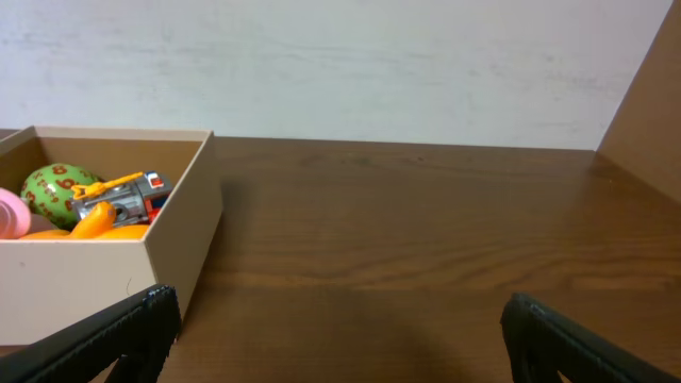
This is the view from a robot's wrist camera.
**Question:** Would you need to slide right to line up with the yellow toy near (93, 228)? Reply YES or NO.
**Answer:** NO.

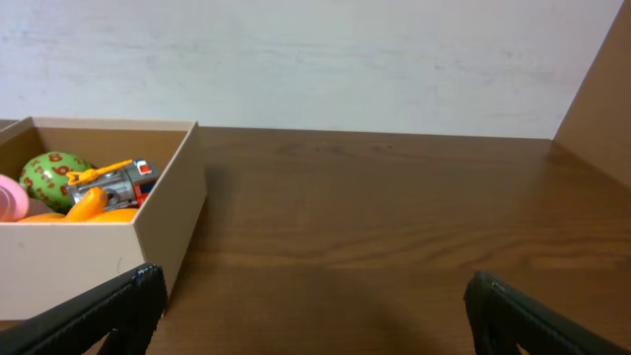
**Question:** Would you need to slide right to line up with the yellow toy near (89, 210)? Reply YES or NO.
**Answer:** NO.

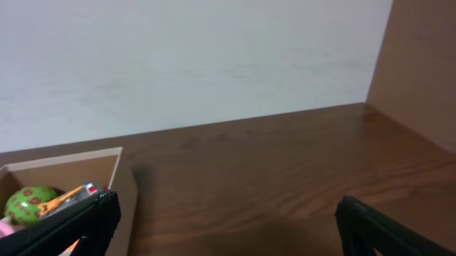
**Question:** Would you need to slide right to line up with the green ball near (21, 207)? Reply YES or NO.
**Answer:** NO.

